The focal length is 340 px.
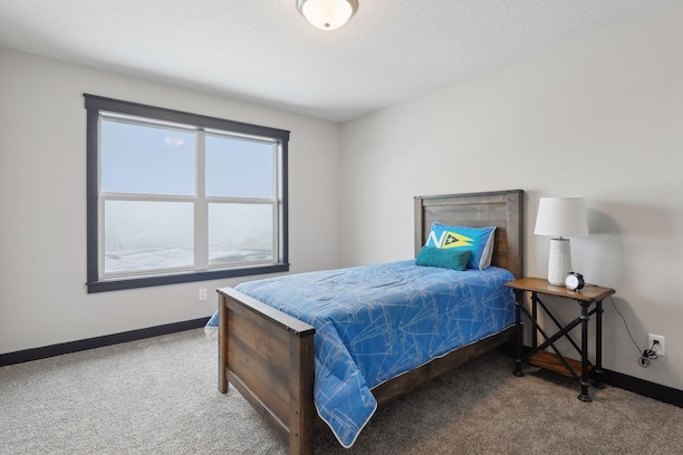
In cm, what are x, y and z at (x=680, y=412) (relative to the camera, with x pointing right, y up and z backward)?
(203, -111, -203)

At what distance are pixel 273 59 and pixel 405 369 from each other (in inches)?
102

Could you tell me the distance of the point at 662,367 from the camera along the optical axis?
2.17 m

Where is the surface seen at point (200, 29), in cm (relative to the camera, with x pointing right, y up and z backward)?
(-100, 141, -241)

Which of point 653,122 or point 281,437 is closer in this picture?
point 281,437

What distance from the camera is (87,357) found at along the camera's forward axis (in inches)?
110

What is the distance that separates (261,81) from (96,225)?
202 cm

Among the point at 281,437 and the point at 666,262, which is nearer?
the point at 281,437

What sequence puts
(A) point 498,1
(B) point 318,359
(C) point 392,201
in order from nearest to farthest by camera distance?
(B) point 318,359, (A) point 498,1, (C) point 392,201

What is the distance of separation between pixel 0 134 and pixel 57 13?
3.66 feet

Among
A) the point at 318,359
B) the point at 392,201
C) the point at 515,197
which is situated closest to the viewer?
the point at 318,359

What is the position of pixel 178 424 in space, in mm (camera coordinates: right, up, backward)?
(-921, -1109, -1892)

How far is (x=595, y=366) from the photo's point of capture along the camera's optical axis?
7.81ft

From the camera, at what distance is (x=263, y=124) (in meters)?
4.04

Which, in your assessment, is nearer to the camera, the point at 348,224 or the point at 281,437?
the point at 281,437

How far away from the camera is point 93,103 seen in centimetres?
298

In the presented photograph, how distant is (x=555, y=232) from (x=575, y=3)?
1460 millimetres

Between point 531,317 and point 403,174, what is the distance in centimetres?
200

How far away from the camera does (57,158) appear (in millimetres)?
2848

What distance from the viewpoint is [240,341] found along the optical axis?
2047 mm

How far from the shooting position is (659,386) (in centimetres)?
217

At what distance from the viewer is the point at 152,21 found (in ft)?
7.62

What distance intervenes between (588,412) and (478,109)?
2497 mm
